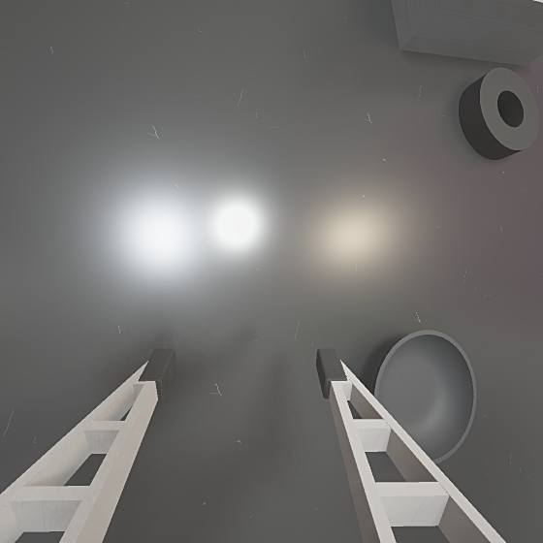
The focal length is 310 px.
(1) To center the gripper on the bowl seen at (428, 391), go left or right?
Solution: right
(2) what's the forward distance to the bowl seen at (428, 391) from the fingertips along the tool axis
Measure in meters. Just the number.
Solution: 0.061
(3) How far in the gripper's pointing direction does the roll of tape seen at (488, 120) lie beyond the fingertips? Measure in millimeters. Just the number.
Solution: 161
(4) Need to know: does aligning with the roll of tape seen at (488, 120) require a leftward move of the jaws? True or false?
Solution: False
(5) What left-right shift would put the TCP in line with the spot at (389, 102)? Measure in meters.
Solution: 0.106 right
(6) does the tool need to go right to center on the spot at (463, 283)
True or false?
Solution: True
